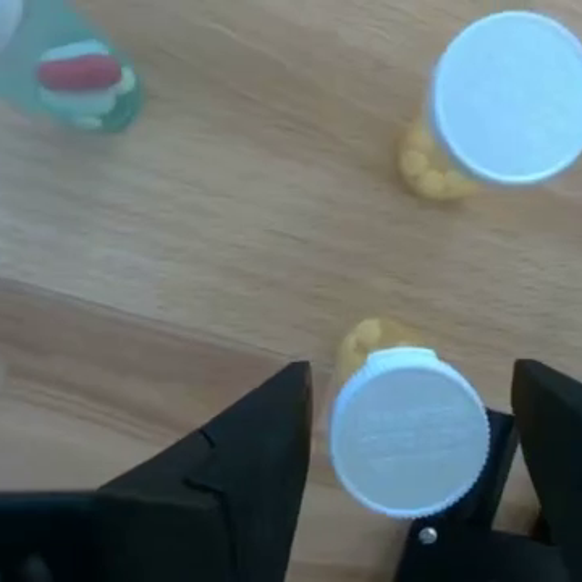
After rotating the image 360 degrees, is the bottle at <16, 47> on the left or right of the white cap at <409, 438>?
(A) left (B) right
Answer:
A
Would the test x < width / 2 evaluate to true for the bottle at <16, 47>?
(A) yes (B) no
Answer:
A
